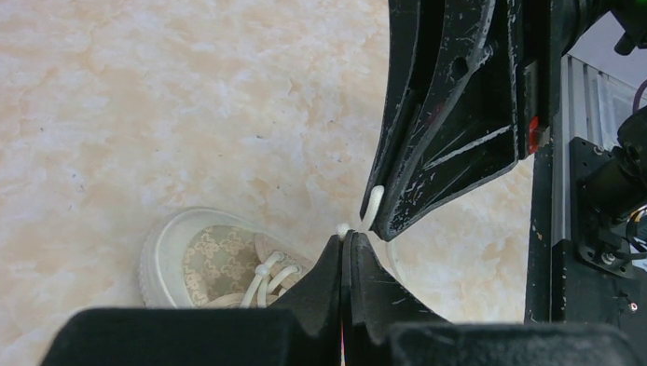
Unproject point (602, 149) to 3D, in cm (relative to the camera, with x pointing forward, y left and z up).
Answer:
(51.4, -37.5, 4.5)

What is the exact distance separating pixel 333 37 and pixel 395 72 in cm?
36.4

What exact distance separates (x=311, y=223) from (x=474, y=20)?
245 mm

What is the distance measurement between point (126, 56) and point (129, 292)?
0.25 m

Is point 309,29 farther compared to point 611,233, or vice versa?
point 309,29

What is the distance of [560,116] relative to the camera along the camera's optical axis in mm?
561

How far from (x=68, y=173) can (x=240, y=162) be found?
13.7 centimetres

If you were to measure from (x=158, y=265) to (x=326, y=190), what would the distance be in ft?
0.57

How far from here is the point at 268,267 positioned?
0.27 m

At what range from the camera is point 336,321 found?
0.07 m

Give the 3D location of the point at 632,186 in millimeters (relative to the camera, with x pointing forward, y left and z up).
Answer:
(406, -331, -4)

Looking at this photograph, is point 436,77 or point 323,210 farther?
point 323,210

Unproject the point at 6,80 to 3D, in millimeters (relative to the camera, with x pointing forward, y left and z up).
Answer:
(371, 277, 90)

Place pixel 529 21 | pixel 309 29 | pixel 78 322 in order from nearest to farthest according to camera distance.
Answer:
pixel 78 322
pixel 529 21
pixel 309 29

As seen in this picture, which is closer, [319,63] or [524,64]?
[524,64]

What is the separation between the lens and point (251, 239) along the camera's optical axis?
29.3cm

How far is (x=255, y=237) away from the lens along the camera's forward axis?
29.4cm

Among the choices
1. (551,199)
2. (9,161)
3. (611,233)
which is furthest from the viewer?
(551,199)

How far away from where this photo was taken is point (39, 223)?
0.31m

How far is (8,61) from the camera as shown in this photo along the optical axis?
38.2 cm

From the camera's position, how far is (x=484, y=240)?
0.40 m

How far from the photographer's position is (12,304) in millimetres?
277

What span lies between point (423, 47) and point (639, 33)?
14.7 centimetres
